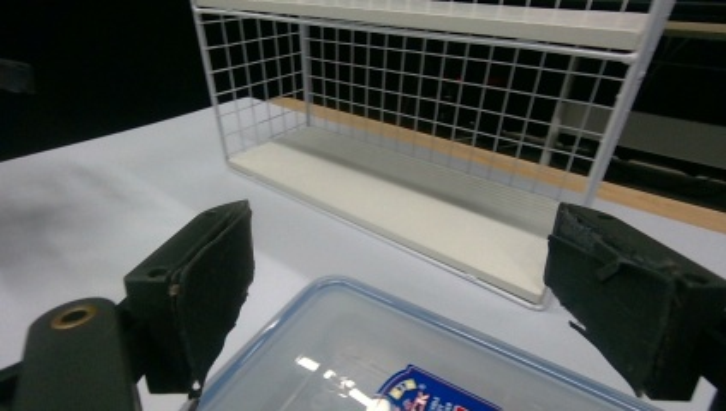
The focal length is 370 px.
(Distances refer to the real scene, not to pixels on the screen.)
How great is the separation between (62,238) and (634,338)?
1.439 ft

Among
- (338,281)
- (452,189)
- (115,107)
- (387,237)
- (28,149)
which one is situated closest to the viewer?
(338,281)

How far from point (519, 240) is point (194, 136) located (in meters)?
0.489

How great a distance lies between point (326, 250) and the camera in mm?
346

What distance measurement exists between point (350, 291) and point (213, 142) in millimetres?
365

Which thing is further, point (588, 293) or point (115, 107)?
point (115, 107)

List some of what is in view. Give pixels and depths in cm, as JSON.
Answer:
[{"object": "box", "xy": [403, 360], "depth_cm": 25.0}]

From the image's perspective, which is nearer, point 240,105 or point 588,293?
point 588,293

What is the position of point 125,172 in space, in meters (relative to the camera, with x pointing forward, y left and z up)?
(0.468, 0.299, 0.042)

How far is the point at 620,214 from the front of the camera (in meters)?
0.412

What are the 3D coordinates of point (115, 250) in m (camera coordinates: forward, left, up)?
(0.339, 0.226, -0.042)

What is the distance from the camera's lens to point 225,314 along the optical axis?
78mm

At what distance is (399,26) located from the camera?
261 mm

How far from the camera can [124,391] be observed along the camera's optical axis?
1.76 inches

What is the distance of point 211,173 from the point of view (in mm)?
471

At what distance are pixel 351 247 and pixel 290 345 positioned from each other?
117 millimetres

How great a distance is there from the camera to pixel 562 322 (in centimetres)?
28.0

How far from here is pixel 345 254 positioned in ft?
1.129
